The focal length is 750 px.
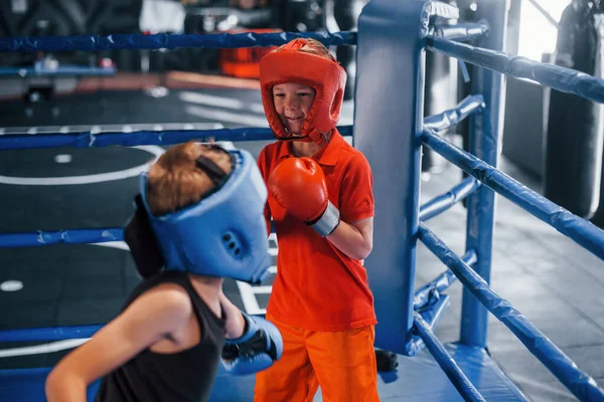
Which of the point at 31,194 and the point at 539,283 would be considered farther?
the point at 31,194

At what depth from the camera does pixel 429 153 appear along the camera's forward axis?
564 centimetres

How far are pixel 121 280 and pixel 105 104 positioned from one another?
5.90 m

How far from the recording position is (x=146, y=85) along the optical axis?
1081 centimetres

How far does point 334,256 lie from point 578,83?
0.69 m

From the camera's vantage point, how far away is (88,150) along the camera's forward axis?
6.63 metres

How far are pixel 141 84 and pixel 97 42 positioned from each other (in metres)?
8.98

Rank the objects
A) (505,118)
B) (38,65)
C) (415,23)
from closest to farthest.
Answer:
(415,23), (505,118), (38,65)

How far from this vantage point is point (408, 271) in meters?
2.23

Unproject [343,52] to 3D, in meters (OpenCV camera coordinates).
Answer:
(0.47, -1.68, 8.48)

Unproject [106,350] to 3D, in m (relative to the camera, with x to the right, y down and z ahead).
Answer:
(-0.30, 0.23, 1.16)

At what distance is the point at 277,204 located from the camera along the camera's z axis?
179cm

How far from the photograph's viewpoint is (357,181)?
173cm

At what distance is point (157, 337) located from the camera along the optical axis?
1.21 metres

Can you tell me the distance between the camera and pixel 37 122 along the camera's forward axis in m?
7.88

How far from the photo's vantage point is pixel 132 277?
12.6ft

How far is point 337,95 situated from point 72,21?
441 inches

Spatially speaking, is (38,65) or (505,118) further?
(38,65)

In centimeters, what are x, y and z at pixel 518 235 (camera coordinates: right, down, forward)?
(130, 21, 451)

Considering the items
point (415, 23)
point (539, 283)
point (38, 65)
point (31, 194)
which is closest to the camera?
point (415, 23)

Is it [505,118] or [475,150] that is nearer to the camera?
[475,150]

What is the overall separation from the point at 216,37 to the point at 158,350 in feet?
4.03

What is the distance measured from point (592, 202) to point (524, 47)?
11.3ft
